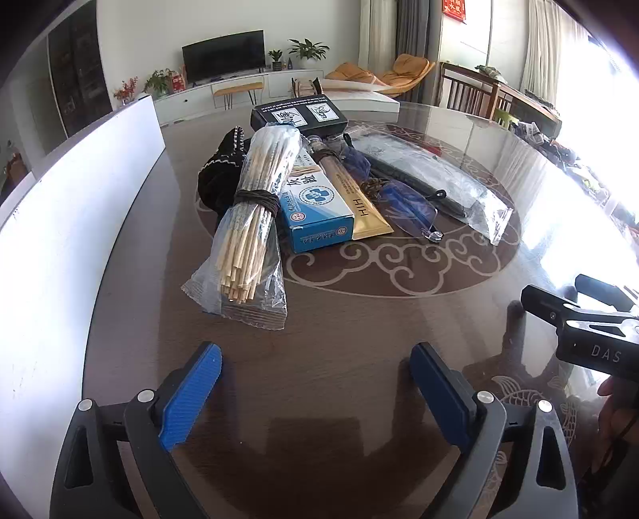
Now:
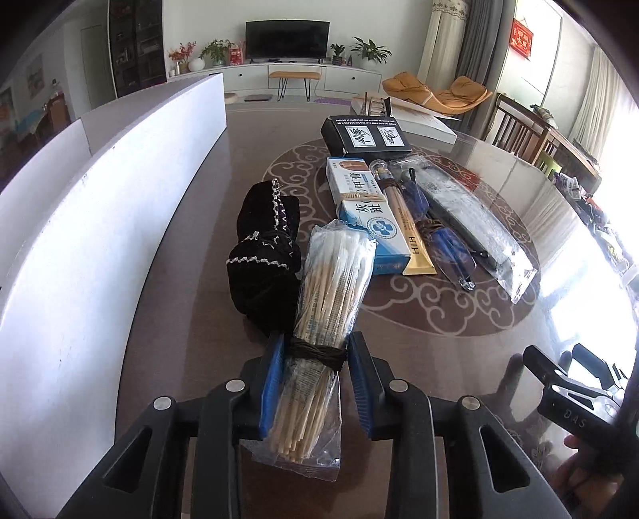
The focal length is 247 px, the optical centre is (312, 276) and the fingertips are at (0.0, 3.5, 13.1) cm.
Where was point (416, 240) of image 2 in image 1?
[363, 201]
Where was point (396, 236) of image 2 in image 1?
[333, 200]
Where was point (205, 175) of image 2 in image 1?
[150, 188]
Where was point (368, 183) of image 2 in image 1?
[300, 158]
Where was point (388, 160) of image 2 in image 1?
[325, 136]
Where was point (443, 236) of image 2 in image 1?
[394, 192]
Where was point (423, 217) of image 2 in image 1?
[367, 178]
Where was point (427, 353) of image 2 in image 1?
[401, 321]
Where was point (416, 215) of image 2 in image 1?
[359, 178]
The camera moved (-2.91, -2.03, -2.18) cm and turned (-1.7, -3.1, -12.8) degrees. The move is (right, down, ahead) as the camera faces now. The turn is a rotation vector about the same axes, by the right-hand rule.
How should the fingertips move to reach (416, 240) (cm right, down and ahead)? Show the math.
Match in image 1: (363, 201)
Lens distortion: small
With the camera's turn undone = (363, 201) rotated by (1.7, 3.1, 12.8) degrees = (394, 207)
Shift in y = 207 - 240 = -33 px
Pixels from centre = 207 - 276 = -69 px
Depth = (focal length * move down - pixels from centre * move ahead) / shift = (247 * (-2.03) - (-69) * (-2.18)) / (-33) = (-501.41 - 150.42) / (-33) = -651.83 / (-33) = 19.8 cm
Right of the camera ~ 8.9 cm
Down from the camera ~ -3.1 cm
From the fingertips = (right, down, depth) - fingertips = (8.9, -3.1, 19.8) - (0.0, 3.5, 13.1) = (8.9, -6.6, 6.7) cm
If I closed now, would that point be between the fingertips? no
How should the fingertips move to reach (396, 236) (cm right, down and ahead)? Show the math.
Match in image 1: (333, 200)
Lens distortion: small
With the camera's turn undone = (333, 200) rotated by (1.7, 3.1, 12.8) degrees = (364, 200)
Shift in y = 200 - 236 = -36 px
Pixels from centre = 200 - 276 = -76 px
Depth = (focal length * move down - pixels from centre * move ahead) / shift = (247 * (-2.03) - (-76) * (-2.18)) / (-36) = (-501.41 - 165.68) / (-36) = -667.09 / (-36) = 18.5 cm
Right of the camera ~ 6.6 cm
Down from the camera ~ -3.1 cm
From the fingertips = (right, down, depth) - fingertips = (6.6, -3.1, 18.5) - (0.0, 3.5, 13.1) = (6.6, -6.6, 5.4) cm
If I closed now, would that point be between the fingertips? no
